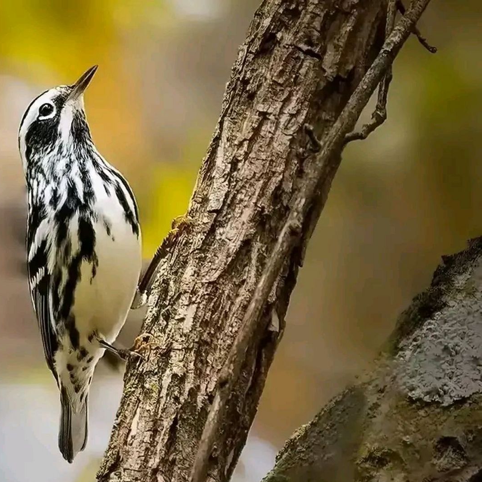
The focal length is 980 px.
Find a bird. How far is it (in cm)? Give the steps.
Location: (74, 248)
Edge pixels: (65, 86), (83, 448)
Size in the image = sqrt((83 - 65)^2 + (448 - 86)^2) = 362 px
Physical size: about 11.0 cm
Depth = focal length * physical size / size in the image = 980 * 11.0 / 362 = 29.8 cm
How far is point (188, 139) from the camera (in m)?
0.301
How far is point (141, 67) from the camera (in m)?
0.304
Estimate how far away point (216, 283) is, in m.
0.256
